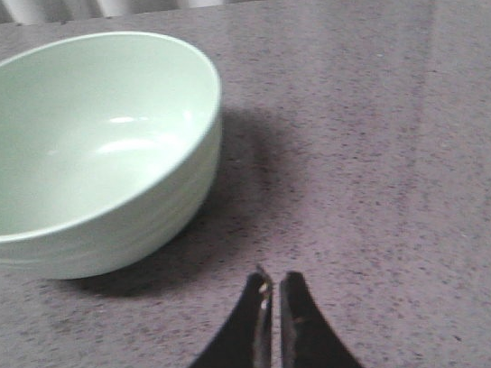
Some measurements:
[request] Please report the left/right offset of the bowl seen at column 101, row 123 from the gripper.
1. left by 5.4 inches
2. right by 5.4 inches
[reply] 1
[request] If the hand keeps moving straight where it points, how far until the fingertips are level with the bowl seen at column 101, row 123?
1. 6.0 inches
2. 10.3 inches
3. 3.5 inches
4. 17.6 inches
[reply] 2
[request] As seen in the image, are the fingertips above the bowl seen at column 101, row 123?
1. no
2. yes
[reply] 1
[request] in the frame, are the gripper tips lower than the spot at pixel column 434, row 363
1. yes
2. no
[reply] 2
